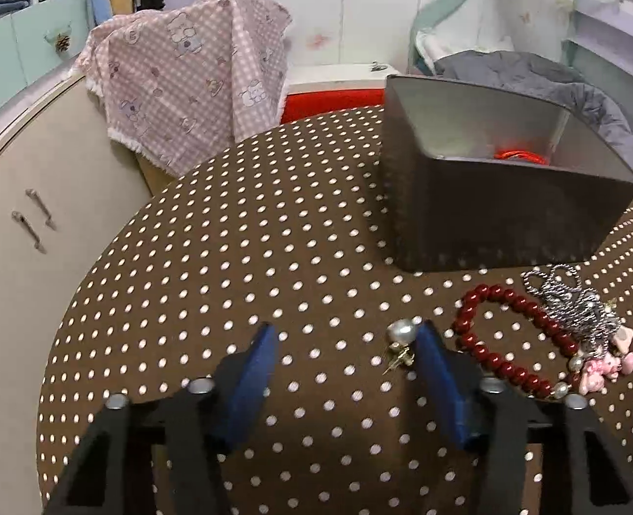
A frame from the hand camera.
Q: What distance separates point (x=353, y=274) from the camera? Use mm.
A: I'd say 148 mm.
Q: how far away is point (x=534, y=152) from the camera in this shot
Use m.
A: Maybe 0.178 m.
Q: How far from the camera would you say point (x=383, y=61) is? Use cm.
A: It's about 133.0 cm away.
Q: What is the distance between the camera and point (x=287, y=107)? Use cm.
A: I'd estimate 116.6 cm.
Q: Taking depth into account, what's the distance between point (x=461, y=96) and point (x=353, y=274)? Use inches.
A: Around 5.1 in, point to point.
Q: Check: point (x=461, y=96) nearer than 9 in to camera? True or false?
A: true
